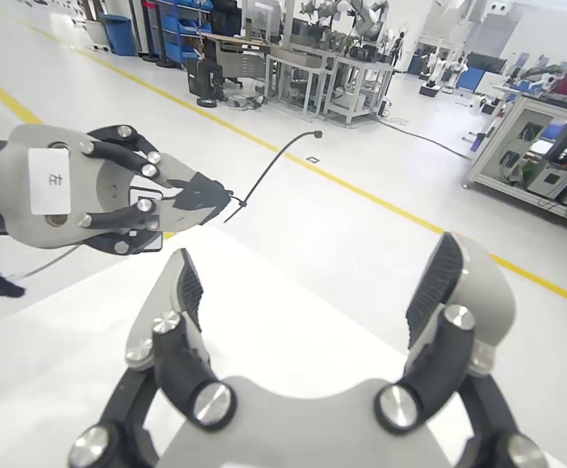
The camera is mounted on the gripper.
<question>Need depth of the point at (236,129) from the camera.</question>
<answer>2.93 m.</answer>
<question>If you measured straight from the point at (541,427) to the white table at (47,373) with a ruler, what would you get?</question>
<answer>Estimated: 1.59 m.</answer>
<question>Which object has the greater depth, the white table at (47,373) or the point at (541,427)?</question>
<answer>The point at (541,427), I'd say.</answer>
<question>Between the point at (510,47) and the point at (62,97), what's closest to the camera?</question>
<answer>The point at (62,97), it seems.</answer>
